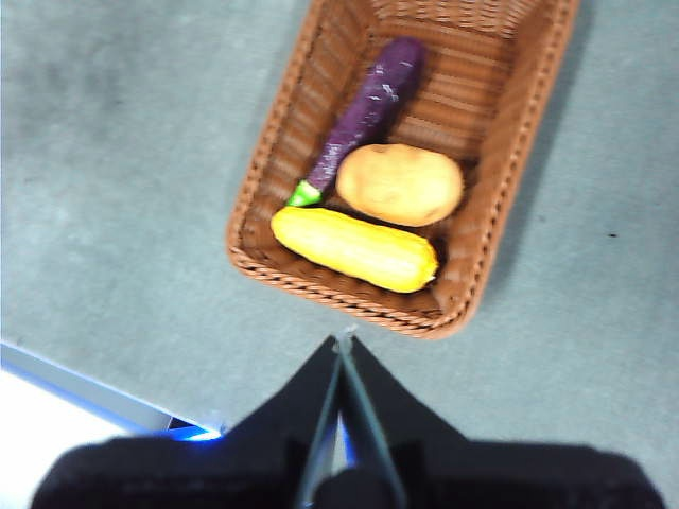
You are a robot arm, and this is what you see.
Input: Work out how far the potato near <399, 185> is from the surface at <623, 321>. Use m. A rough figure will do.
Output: 0.20
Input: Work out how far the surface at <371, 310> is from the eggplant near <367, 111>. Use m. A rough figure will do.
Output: 0.15
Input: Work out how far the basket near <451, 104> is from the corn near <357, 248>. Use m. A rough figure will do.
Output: 0.16
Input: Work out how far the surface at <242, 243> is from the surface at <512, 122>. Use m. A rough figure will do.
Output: 0.22
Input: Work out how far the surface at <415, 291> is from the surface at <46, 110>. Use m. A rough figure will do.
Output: 0.41
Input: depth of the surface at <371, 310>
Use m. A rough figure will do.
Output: 0.33
